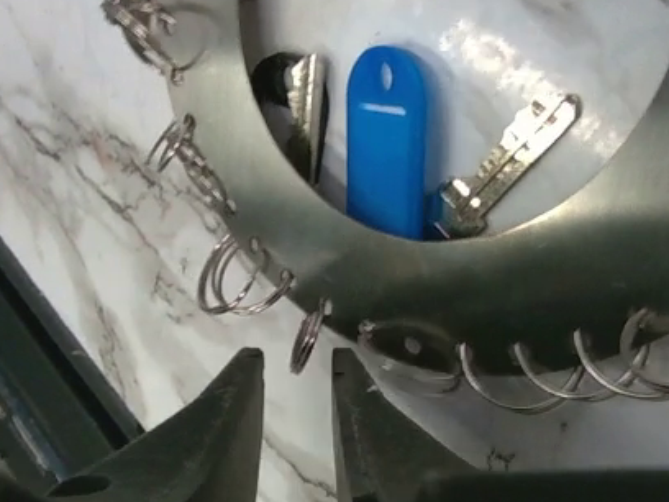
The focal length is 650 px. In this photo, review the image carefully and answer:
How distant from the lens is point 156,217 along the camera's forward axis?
0.651 feet

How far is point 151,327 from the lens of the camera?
221 millimetres

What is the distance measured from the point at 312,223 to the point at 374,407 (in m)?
0.050

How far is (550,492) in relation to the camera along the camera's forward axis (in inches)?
1.31

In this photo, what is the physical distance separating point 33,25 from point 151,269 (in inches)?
3.54

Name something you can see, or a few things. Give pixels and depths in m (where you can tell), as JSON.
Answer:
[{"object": "blue-headed key", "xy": [387, 143], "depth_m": 0.131}, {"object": "small split ring", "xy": [310, 337]}, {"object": "bare silver key", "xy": [515, 159], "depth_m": 0.117}]

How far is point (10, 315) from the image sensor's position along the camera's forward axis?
303mm

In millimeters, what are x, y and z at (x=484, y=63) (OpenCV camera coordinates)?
(27, -34, 117)

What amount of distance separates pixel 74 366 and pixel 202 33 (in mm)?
191

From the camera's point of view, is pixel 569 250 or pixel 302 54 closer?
pixel 569 250

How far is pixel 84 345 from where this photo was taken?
0.260 metres

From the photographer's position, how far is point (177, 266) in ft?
0.653

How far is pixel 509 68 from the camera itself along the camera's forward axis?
0.115 metres

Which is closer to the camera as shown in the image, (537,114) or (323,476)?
(537,114)

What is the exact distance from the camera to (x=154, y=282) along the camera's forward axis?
21.0 cm

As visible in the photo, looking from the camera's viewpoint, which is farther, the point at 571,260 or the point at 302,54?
the point at 302,54

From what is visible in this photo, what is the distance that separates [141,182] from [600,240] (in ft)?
0.458

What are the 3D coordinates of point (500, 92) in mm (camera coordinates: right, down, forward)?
(30, -28, 117)
